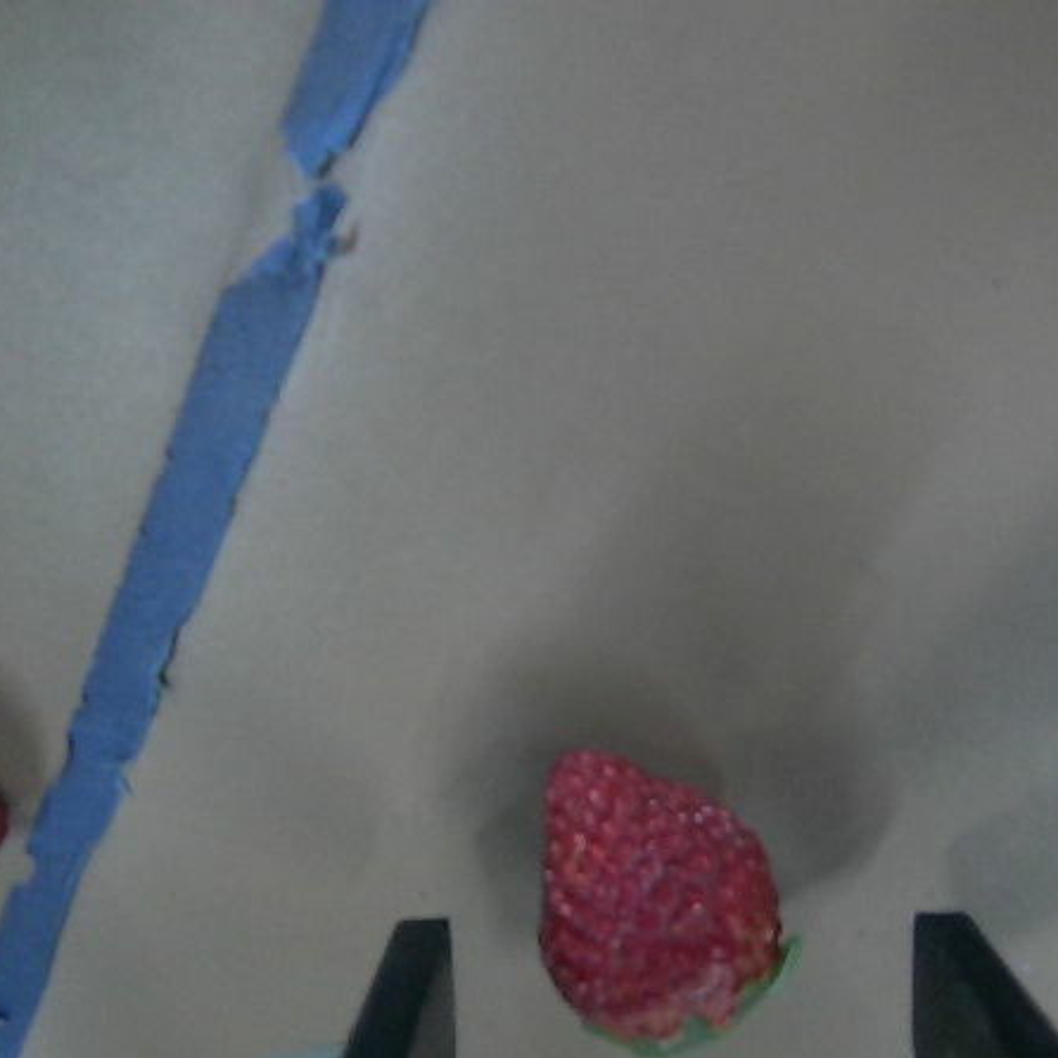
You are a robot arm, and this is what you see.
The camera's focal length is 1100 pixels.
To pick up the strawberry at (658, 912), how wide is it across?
0.028 metres.
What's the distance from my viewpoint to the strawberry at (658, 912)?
0.128 metres.
